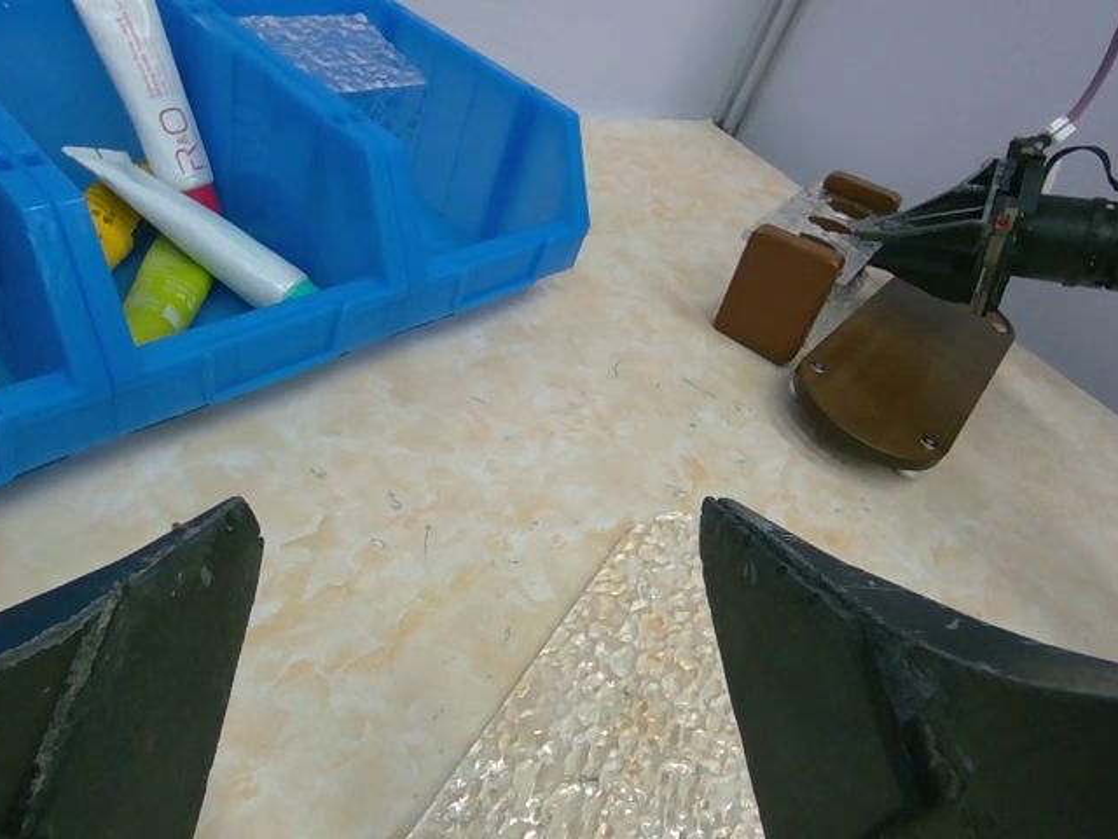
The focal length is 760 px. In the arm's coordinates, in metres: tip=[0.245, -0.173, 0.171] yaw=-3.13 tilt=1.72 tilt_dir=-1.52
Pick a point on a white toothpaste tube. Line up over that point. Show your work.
White toothpaste tube: at (165, 104)
Spot straight below the gripper: (371, 826)
Gap right in the image ≈ -0.167 m
Gap up in the image ≈ 0.332 m
Image right, in the arm's axes = (cos(yaw), sin(yaw)) = (cos(-3.13), sin(-3.13)) = (-1.000, -0.012)
Image up, in the arm's axes = (-sin(yaw), cos(yaw)) = (0.012, -1.000)
Move = gap right × image right + gap up × image up = -0.167 × (-1.000, -0.012) + 0.332 × (0.012, -1.000) = (0.171, -0.330) m
Target = tip + move = (0.245, -0.173) + (0.171, -0.330) = (0.416, -0.503) m
Length of the move = √(0.171² + (-0.330)²) = 0.372 m
Already lined up (within 0.02 m)? 0.372 ≥ 0.02, so no
